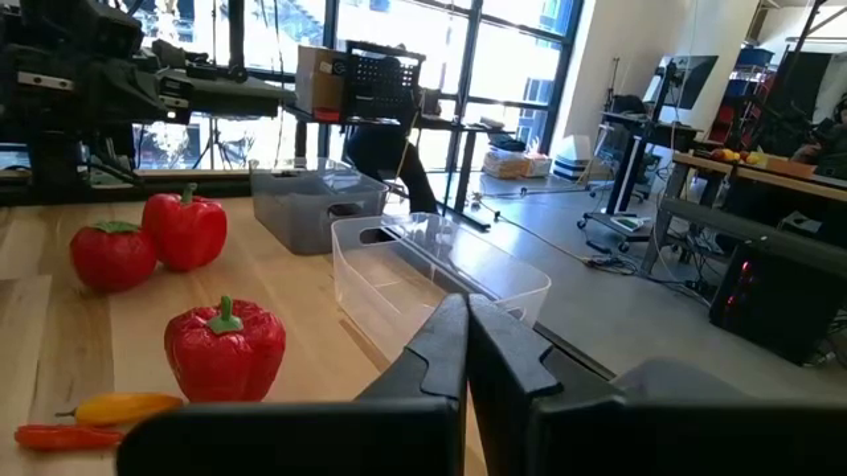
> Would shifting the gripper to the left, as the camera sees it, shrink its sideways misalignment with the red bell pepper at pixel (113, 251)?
yes
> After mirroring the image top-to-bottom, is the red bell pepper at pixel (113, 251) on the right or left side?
left
